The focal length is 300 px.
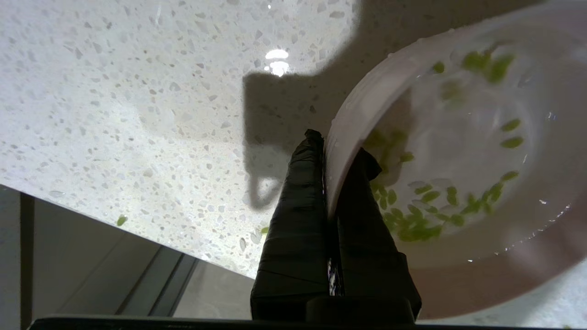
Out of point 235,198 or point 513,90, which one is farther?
point 235,198

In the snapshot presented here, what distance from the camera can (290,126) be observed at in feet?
0.503

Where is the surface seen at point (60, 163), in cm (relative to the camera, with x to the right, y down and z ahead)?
(-13.7, -0.3, 17.3)

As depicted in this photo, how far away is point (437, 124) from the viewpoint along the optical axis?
0.445ft

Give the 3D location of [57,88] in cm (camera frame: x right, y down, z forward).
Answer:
(-12.2, -4.2, 15.2)

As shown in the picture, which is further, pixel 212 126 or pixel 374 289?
pixel 212 126

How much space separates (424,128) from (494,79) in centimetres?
3.3

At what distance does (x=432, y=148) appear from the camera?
14.3 centimetres

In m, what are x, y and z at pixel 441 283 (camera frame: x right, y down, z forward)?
(0.077, 0.060, 0.155)

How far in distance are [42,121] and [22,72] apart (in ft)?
0.084

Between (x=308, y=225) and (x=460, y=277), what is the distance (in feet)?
0.373

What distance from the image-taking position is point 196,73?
144 millimetres

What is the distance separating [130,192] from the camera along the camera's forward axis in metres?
0.179

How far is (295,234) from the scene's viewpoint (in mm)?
85

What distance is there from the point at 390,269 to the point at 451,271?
0.350 ft

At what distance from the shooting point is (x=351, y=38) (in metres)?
0.130

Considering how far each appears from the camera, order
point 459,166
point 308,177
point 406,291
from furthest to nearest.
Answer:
point 459,166, point 308,177, point 406,291

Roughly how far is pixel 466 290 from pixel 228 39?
0.168m

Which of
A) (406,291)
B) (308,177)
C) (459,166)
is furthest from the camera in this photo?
(459,166)

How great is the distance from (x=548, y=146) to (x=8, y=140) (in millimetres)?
283

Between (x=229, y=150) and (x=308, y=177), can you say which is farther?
(x=229, y=150)

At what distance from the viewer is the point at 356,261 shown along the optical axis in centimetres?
7.7

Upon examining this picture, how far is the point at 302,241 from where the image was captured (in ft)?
0.271
